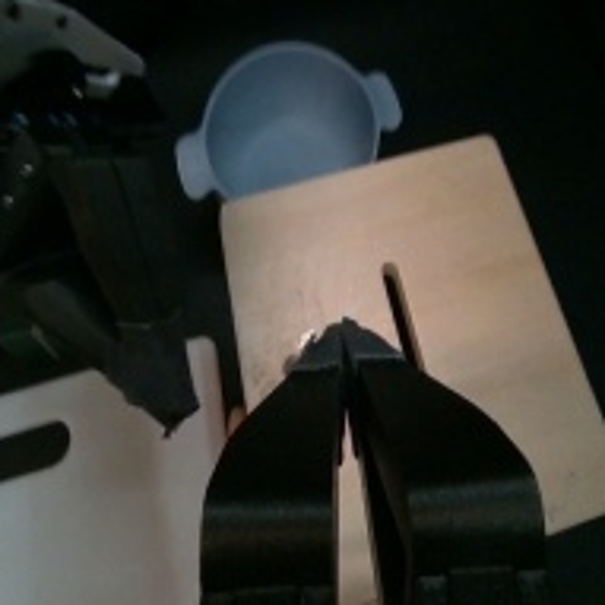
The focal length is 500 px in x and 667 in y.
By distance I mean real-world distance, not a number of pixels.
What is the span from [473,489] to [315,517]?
2.4cm

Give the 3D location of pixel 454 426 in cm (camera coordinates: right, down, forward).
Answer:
(2.7, 1.6, 8.6)

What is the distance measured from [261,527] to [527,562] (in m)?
0.039

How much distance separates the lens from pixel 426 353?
0.226 metres

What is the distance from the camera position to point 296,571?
0.236ft

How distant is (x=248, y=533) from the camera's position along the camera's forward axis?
0.236 ft

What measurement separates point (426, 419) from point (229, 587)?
4.0 centimetres

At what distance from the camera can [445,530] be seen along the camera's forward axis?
0.233 feet

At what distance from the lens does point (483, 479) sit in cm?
7.4

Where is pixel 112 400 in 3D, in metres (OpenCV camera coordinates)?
(-0.124, 0.048, 0.328)

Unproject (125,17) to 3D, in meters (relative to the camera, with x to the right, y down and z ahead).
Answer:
(-0.144, -0.174, 0.401)

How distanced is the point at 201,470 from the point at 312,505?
252 mm

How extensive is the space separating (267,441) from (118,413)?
26.8 centimetres

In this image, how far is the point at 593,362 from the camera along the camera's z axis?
0.339 m

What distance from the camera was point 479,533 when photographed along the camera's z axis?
0.233ft

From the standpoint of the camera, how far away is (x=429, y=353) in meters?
0.225

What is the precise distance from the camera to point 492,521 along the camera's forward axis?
0.233 feet
